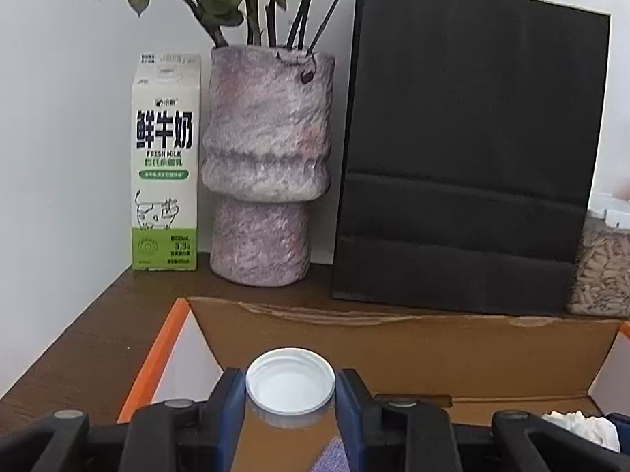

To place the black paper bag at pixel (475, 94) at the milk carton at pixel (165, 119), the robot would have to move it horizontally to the left in the image.
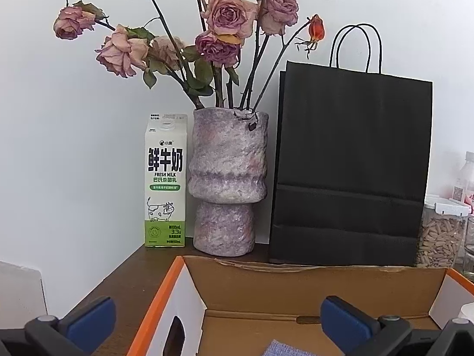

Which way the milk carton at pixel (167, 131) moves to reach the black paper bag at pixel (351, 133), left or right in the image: right.
